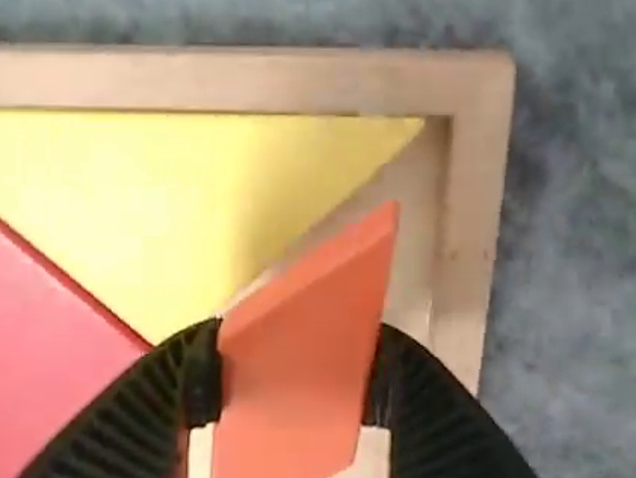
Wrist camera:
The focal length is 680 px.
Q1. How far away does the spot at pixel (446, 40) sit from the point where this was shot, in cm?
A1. 12.1cm

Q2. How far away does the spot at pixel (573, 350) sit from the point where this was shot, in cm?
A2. 14.5cm

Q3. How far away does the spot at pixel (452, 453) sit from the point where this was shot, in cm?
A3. 9.4cm

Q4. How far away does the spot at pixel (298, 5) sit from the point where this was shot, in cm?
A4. 12.0cm

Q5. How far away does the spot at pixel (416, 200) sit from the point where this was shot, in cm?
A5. 12.9cm

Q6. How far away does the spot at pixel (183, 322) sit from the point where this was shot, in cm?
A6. 13.4cm

